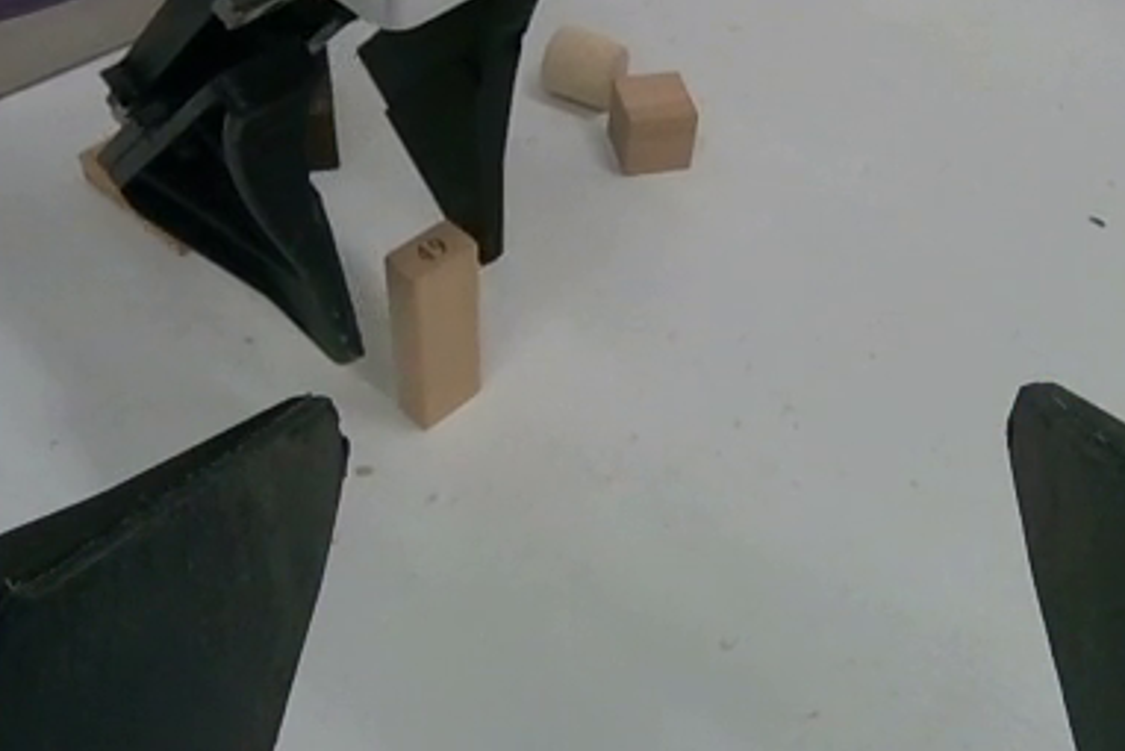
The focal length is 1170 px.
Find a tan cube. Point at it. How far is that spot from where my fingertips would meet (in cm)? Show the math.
Where the fingertips would meet: at (674, 415), depth ~ 14.9 cm
Tan cube: at (655, 110), depth ~ 47.6 cm
Forward = object depth - fingertip depth = 47.6 - 14.9 = 32.7 cm
Right of the fingertips ~ -1.9 cm
Down from the fingertips ~ -8.2 cm
Total distance = sqrt(forward**2 + right**2 + down**2) = sqrt(32.7**2 + (-1.9)**2 + (-8.2)**2) = 33.8 cm
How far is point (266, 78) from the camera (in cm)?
25.7
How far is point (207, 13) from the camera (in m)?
0.27
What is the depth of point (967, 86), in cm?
56.5
